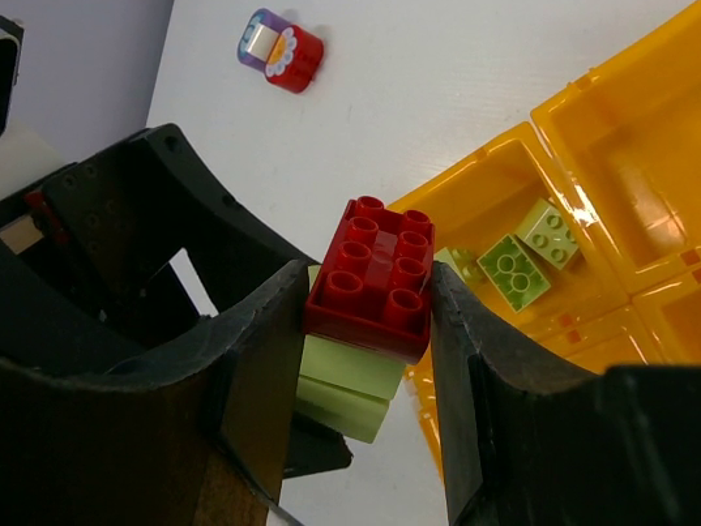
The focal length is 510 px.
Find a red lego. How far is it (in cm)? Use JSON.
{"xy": [368, 300], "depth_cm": 13.7}
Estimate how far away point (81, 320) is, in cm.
14.2
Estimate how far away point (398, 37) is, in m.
0.469
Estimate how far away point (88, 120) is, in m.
0.701
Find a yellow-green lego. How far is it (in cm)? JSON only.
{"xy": [542, 231], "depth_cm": 34.5}
